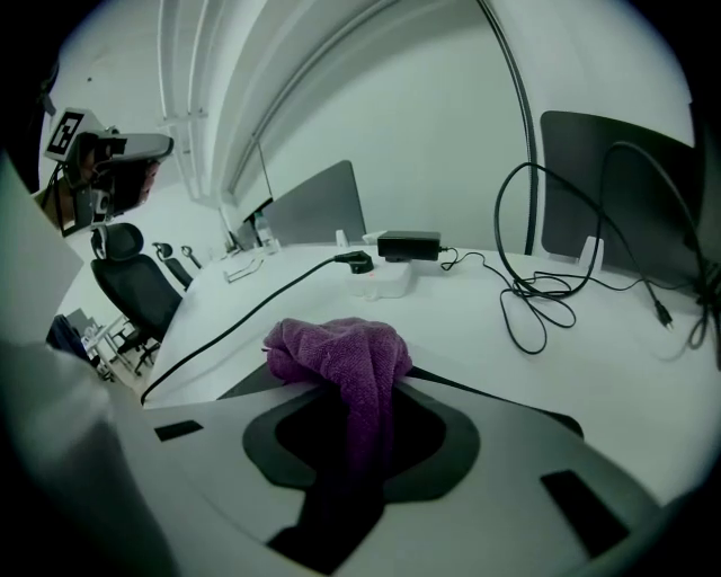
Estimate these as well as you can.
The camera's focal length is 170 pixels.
Euclidean the point at 374,374–the point at 249,360 (mm): 165
viewer distance to the point at 374,374 (mm): 92
the point at 442,194 z distance from camera (mm): 520
est. distance the point at 394,254 to the point at 344,148 (mm): 760
farthest of the point at 441,219 and the point at 257,373: point at 441,219
lens-to-point at 344,148 distance (mm): 669
the point at 249,360 distance from lens (mm): 170
